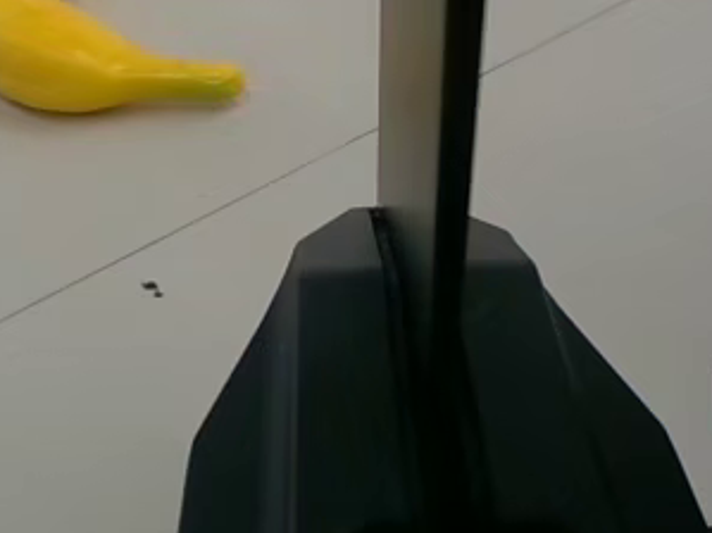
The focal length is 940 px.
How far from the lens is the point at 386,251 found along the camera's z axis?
0.082 meters

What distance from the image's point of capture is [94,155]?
0.267 metres

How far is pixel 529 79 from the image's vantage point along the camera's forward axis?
0.930ft

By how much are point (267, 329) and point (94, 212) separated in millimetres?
183

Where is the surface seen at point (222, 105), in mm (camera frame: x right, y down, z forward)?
(-42, -49, 284)

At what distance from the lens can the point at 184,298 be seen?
8.68 inches

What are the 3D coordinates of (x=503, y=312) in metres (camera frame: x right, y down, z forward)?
(0.011, 0.004, 0.074)

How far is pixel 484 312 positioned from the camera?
0.074m

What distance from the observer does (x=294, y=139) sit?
26.8 centimetres

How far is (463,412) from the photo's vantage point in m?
0.068

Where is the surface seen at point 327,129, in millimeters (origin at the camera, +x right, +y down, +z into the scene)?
(-9, -39, 270)

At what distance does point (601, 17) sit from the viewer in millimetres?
309

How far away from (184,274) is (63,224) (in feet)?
0.134

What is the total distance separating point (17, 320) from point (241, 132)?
8.7 cm

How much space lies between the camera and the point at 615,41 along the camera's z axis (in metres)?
0.297

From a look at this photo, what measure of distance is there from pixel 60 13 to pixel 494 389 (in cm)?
25.0
